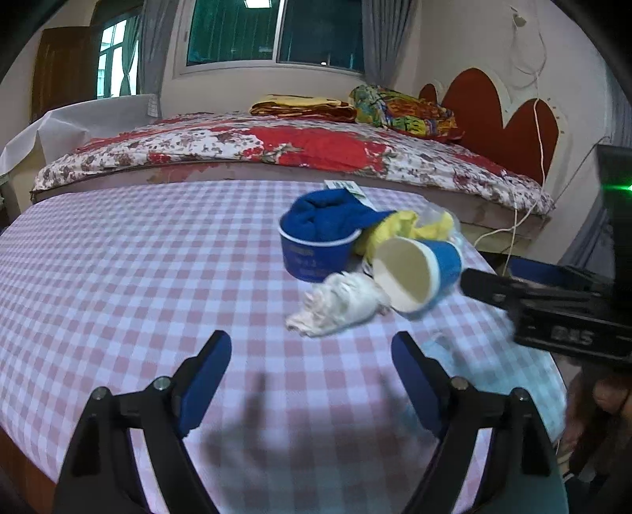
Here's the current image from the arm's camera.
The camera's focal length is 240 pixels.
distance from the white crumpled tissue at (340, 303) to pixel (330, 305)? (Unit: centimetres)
0.8 cm
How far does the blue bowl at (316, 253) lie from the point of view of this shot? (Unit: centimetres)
21.9 cm
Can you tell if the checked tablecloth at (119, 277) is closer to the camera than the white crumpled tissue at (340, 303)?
no
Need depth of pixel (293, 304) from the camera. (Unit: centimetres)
22.0 cm
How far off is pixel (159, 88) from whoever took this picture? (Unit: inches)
51.9 in
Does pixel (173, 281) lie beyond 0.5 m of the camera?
no
